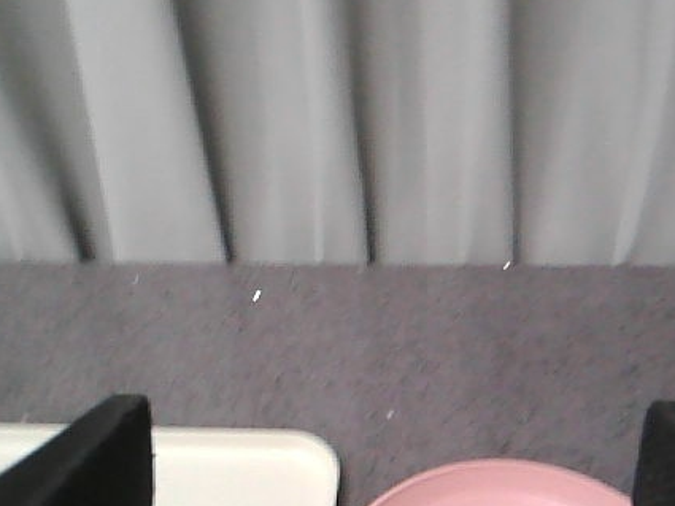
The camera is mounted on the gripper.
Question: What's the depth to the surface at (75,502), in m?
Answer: Approximately 0.095 m.

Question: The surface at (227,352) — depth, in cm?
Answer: That's 60.7 cm.

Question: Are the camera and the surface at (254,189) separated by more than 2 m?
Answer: no

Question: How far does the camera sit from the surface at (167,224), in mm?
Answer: Somewhere near 702 mm.

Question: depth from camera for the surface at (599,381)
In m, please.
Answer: 0.551 m.

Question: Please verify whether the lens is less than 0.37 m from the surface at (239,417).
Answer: no

